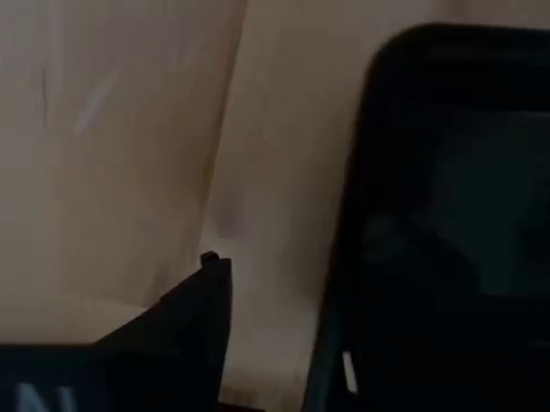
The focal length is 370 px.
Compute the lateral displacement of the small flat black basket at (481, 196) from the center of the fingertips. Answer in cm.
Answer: 5.4 right
